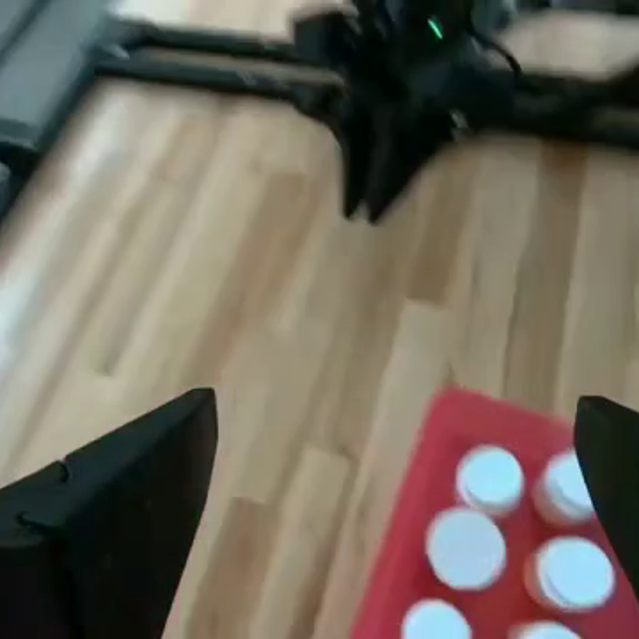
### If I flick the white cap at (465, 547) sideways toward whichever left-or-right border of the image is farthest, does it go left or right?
left

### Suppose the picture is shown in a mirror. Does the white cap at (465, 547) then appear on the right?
no

